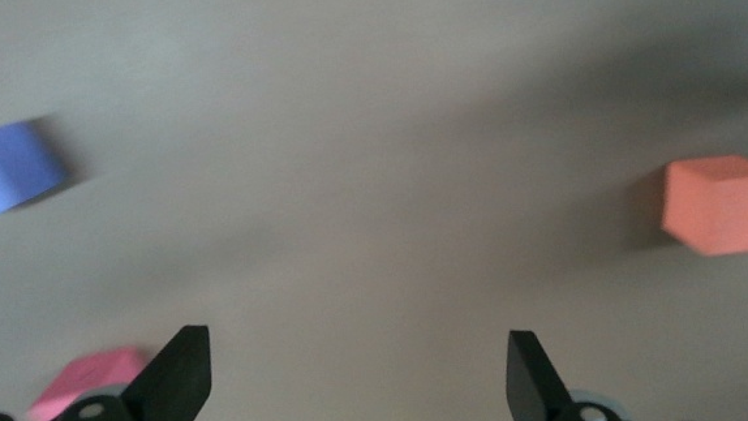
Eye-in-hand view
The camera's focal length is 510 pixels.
[request] What offset, measured in the gripper's frame, separates the fingertips from the bluish-purple cube @ (14, 167), in cm? Answer in a sentence.
[reply] The displacement from the fingertips to the bluish-purple cube @ (14, 167) in the end-effector frame is 27.6 centimetres left, 4.3 centimetres up and 22.1 centimetres forward.
[request] Sideways adjustment for the small matte orange foam cube @ (723, 201), in cm? Answer in a sentence.
[reply] The left/right displacement of the small matte orange foam cube @ (723, 201) relative to the tool tip is 27.2 centimetres right.
[request] Relative to the claw's center line in the wrist camera, how far up or down is the small matte orange foam cube @ (723, 201), in cm? Answer in a sentence.
[reply] In the wrist view, the vertical jog that puts the tool tip in line with the small matte orange foam cube @ (723, 201) is 1.5 centimetres up.
[request] Tell me whether the jaws would still fall short of the small matte orange foam cube @ (723, 201) once pushed 50 centimetres along their axis. Return a boolean.
[reply] False
